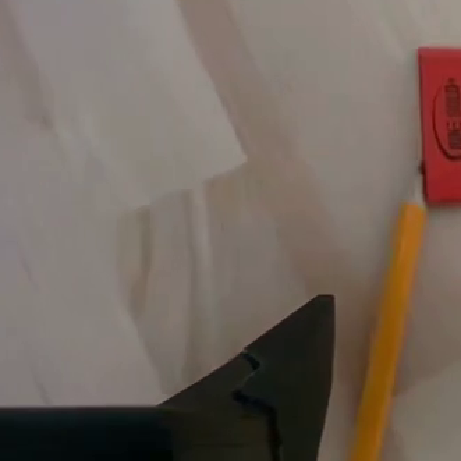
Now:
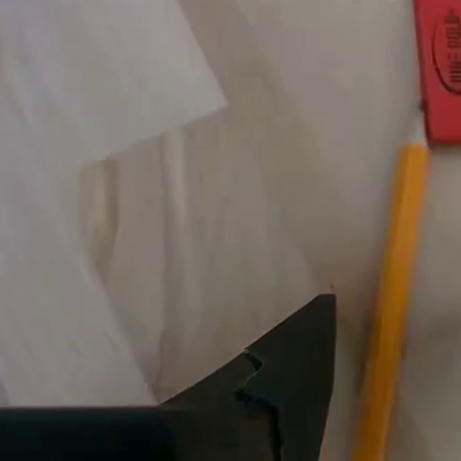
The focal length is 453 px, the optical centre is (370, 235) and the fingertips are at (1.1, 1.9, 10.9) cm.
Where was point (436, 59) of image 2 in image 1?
[436, 125]
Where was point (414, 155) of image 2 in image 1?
[412, 210]
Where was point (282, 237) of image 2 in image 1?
[290, 280]
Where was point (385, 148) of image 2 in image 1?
[385, 204]
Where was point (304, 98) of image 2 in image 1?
[315, 156]
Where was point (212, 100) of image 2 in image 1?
[233, 158]
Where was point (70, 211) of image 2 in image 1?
[110, 254]
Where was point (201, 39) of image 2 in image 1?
[225, 101]
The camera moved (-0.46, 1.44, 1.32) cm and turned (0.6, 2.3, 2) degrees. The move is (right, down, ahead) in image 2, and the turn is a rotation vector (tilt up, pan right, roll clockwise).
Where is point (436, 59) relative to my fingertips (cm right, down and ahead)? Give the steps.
Match in image 1: (436, 125)
Lens distortion: small
Corrected for the turn = (436, 125) rotated by (-0.6, -2.3, -2) degrees = (414, 129)
Disparity in y = 129 - 59 = 70 px
Pixels from centre = 129 - 235 = -106 px
Depth = (focal length * move down - pixels from centre * move ahead) / disparity = (453 * 1.44 - (-106) * 1.32) / 70 = (652.32 - (-139.92)) / 70 = 792.24 / 70 = 11.3 cm
Right of the camera = (x - centre x) * depth / focal length = (436 - 370) * 11.3 / 453 = 1.6 cm
Down from the camera = (y - centre y) * depth / focal length = (59 - 235) * 11.3 / 453 = -4.4 cm
From the fingertips = (right, down, depth) - fingertips = (1.6, -4.4, 11.3) - (1.1, 1.9, 10.9) = (0.5, -6.3, 0.4) cm
Is that point where the fingertips would close? no
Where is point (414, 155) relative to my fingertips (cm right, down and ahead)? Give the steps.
Match in image 1: (412, 210)
Lens distortion: small
Corrected for the turn = (412, 210) rotated by (-0.6, -2.3, -2) degrees = (393, 214)
Disparity in y = 214 - 155 = 59 px
Pixels from centre = 214 - 235 = -21 px
Depth = (focal length * move down - pixels from centre * move ahead) / disparity = (453 * 1.44 - (-21) * 1.32) / 59 = (652.32 - (-27.72)) / 59 = 680.04 / 59 = 11.5 cm
Right of the camera = (x - centre x) * depth / focal length = (414 - 370) * 11.5 / 453 = 1.1 cm
Down from the camera = (y - centre y) * depth / focal length = (155 - 235) * 11.5 / 453 = -2.0 cm
From the fingertips = (right, down, depth) - fingertips = (1.1, -2.0, 11.5) - (1.1, 1.9, 10.9) = (0.0, -3.9, 0.6) cm
Is that point where the fingertips would close? no
